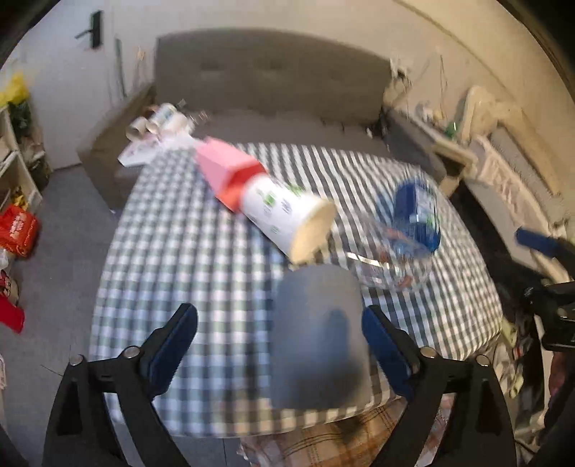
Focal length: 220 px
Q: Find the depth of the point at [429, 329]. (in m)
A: 0.197 m
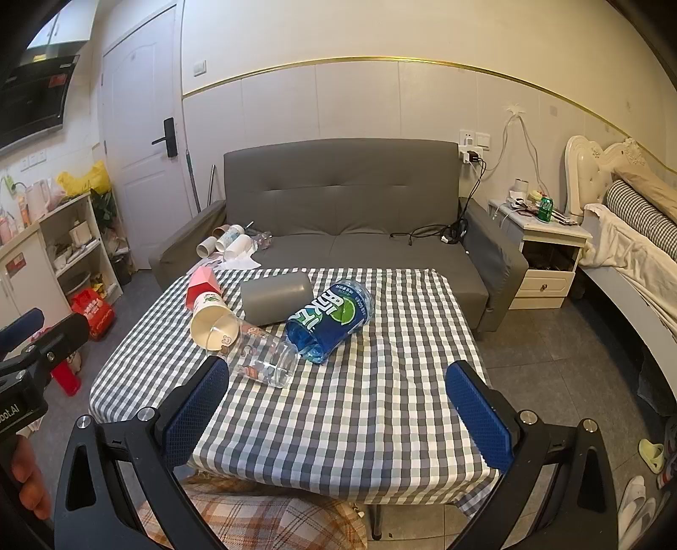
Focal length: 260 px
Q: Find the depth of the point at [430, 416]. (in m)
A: 0.241 m
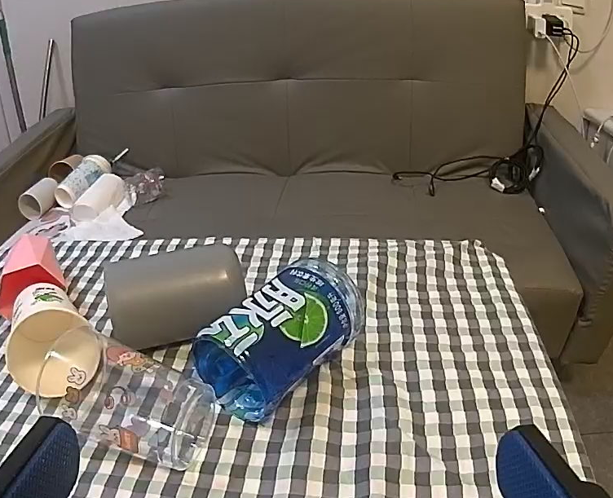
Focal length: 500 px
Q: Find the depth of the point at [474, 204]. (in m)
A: 1.017 m
